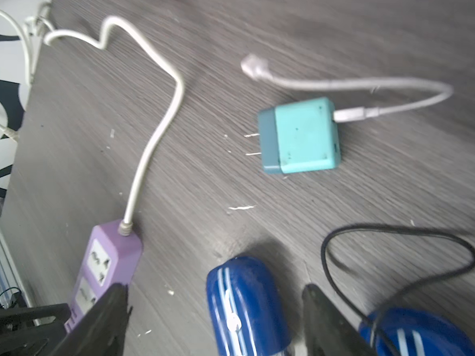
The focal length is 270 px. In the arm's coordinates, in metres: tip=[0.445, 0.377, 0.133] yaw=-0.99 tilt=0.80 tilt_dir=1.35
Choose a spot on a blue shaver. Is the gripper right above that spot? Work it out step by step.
Blue shaver: pixel (246, 312)
Where the gripper would land: (319, 232)
Offset right in the picture ≈ -0.039 m
Offset up in the picture ≈ -0.047 m
Picture right, in the arm's axes = (cos(yaw), sin(yaw)) = (cos(-0.99), sin(-0.99)) = (0.549, -0.836)
Picture up, in the arm's axes = (-sin(yaw), cos(yaw)) = (0.836, 0.549)
Move = offset right × picture right + offset up × picture up = -0.039 × (0.549, -0.836) + (-0.047) × (0.836, 0.549) = (-0.061, 0.007) m
Goal = tip + move = (0.445, 0.377) + (-0.061, 0.007) = (0.384, 0.384) m
Distance to move = √((-0.061)² + 0.007²) = 0.061 m
Lined up (within 0.02 m)? 0.061 ≥ 0.02, so no
